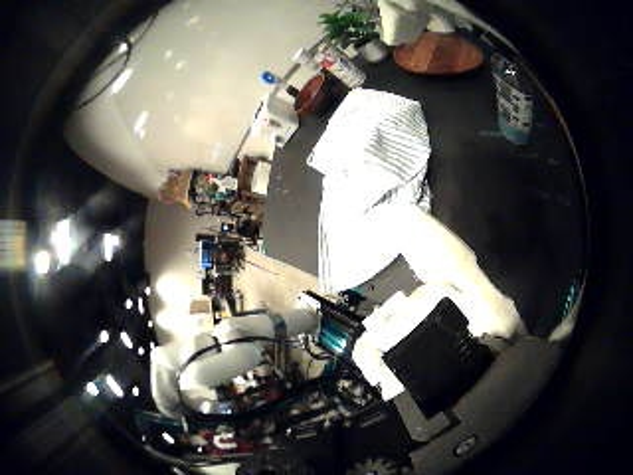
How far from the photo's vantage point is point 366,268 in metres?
0.285

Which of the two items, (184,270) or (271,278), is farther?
(184,270)

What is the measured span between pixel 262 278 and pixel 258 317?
2.595 m

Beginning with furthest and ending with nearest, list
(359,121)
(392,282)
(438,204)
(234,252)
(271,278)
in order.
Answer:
(234,252)
(271,278)
(359,121)
(392,282)
(438,204)

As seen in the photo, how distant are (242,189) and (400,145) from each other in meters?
1.418

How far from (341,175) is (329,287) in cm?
27.7

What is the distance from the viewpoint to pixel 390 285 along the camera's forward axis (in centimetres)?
26.1

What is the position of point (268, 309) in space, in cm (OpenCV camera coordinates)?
(-86.7, 137.9, 249.6)

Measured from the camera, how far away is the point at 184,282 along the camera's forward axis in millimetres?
3904

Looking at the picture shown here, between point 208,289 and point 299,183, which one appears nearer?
point 299,183

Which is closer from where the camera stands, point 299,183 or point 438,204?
point 438,204

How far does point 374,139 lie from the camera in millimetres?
191

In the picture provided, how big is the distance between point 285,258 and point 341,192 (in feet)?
1.110

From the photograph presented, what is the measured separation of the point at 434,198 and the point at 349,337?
0.424 metres

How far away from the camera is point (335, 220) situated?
37.5 cm

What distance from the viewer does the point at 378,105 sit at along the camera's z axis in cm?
27.9

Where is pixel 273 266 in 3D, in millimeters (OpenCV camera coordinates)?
(-697, 535, 2442)

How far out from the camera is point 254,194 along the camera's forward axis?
1382 millimetres

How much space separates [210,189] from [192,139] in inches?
21.91

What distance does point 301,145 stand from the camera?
0.569 meters

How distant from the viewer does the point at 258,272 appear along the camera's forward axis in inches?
116.40

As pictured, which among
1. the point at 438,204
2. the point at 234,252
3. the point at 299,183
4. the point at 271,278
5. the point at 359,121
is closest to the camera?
the point at 438,204

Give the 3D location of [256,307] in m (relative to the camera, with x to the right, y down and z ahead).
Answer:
(-1.309, 1.621, 2.977)
